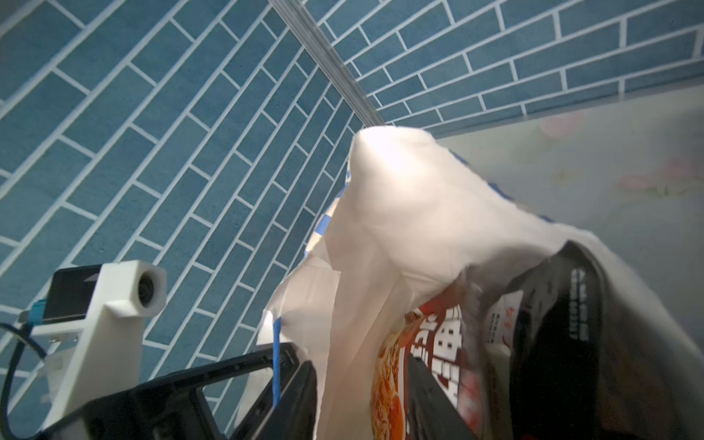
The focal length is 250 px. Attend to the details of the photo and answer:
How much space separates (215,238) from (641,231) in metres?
0.571

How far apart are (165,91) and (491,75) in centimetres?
51.5

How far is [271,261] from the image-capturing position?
486mm

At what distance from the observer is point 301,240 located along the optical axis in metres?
0.527

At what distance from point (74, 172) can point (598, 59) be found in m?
0.703

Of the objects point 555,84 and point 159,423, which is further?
point 555,84

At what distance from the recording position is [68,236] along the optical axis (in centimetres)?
30.9

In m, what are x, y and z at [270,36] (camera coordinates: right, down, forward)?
(-0.154, -0.326, 0.456)

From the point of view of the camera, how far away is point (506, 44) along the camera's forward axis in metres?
0.370

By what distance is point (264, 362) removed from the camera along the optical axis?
13.2cm

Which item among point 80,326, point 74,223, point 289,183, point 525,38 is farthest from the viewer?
point 289,183

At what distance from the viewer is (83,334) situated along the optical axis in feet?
0.397

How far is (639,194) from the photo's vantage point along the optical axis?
288 mm

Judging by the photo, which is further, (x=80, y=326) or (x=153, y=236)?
(x=153, y=236)

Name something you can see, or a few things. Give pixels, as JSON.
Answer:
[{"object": "black condiment packet", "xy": [561, 345]}]

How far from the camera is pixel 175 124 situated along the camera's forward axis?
371 mm

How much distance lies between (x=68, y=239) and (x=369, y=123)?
21.86 inches

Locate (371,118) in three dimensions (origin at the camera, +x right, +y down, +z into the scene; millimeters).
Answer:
(45, -245, 604)
